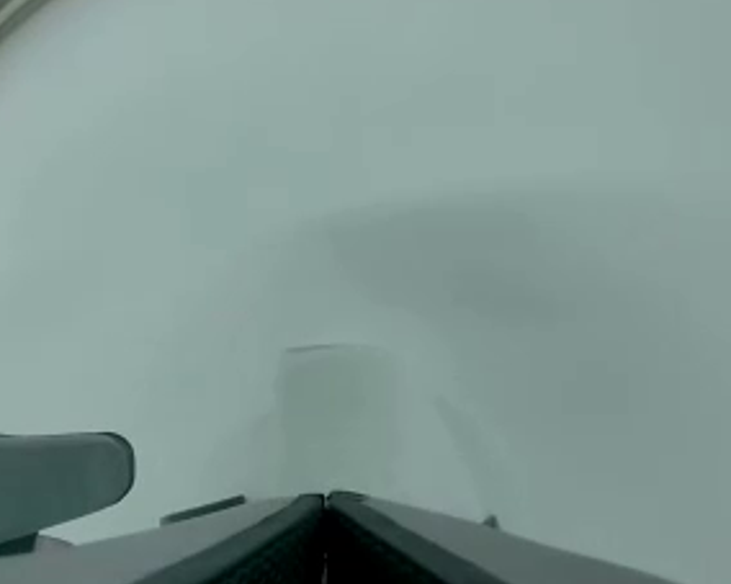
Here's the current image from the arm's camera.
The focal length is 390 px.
[request] How far is the surface at <608, 261> from me, looking through this camera? Report lengths in cm.
[reply] 26.4 cm
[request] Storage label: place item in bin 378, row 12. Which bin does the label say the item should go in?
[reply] Bin 378
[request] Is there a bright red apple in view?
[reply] No, there isn't.
[request] Let me know the depth of the spot at <343, 407>. Report lengths in cm.
[reply] 27.5 cm
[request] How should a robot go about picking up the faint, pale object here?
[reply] Approach slowly and close the fingers gently, since its edges are hard to make out.
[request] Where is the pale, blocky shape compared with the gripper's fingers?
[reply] It is just beyond the tips of the gripper's fingers.
